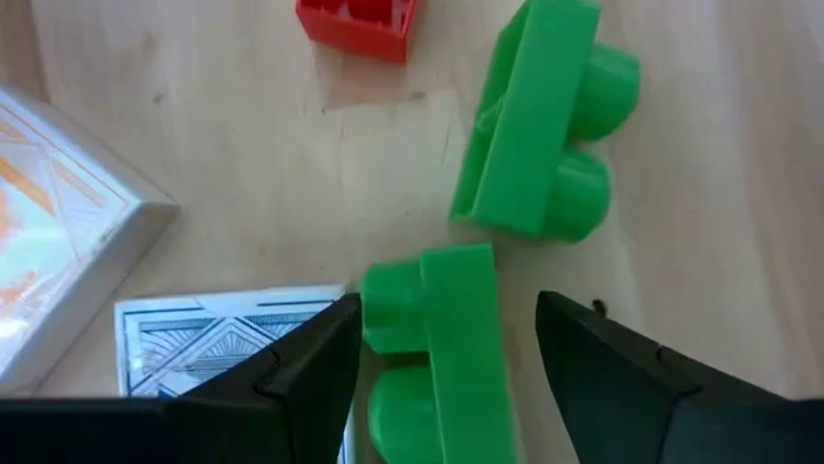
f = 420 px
<question>A curtain drawn sideways across the camera's view hides the white-blue card pack sooner than the green brick at (438, 342). Was it drawn from the right or left?
A: right B: left</question>
<answer>B</answer>
<question>Which is nearer to bumping into the bottom border of the picture: the red brick at (359, 23) or the green brick at (438, 342)?
A: the green brick B: the red brick</question>
<answer>A</answer>
<question>Suppose a calibration error shifted a marker from the green brick at (438, 342) to the white-blue card pack. In which direction is the shift, right or left?
A: right B: left</question>
<answer>B</answer>
